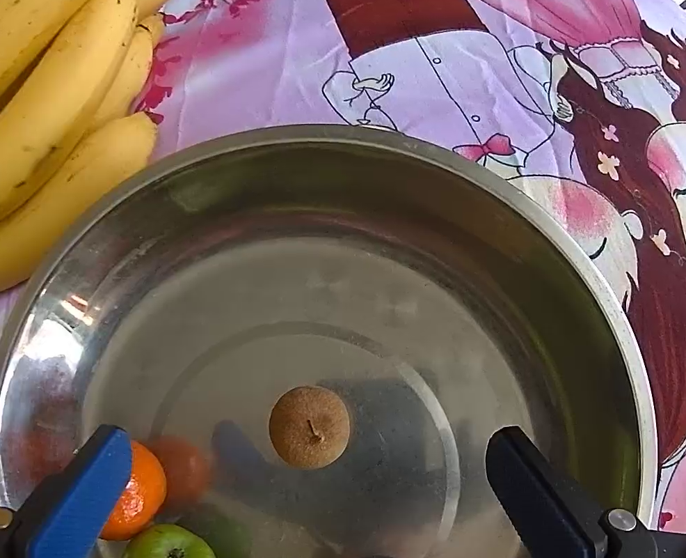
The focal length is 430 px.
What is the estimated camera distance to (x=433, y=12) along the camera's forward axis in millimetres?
202

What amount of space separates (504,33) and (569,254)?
0.148 meters

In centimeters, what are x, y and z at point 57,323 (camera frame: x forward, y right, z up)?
(13.5, -10.8, -1.6)

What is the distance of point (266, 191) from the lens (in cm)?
14.8

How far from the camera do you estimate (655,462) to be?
9.7cm

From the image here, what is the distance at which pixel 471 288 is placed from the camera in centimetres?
14.5

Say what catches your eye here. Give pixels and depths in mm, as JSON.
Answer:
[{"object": "tangerine", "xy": [137, 497], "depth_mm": 110}, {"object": "small brown fruit", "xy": [309, 427], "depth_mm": 118}, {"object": "bowl", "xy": [227, 174], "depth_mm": 141}]

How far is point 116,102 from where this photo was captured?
0.172m

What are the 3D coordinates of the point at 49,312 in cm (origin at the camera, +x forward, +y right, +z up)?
(13.2, -10.9, -1.1)

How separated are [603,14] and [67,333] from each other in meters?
0.336

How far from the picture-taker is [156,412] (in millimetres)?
144

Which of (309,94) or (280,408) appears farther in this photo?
(309,94)

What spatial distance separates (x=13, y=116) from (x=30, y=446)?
0.438 ft

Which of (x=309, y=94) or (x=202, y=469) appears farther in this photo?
(x=309, y=94)

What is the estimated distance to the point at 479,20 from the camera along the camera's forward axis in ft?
0.648

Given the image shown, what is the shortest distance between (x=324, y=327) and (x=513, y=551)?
108mm

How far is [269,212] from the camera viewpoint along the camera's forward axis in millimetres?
154

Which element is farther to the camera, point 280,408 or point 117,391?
point 117,391
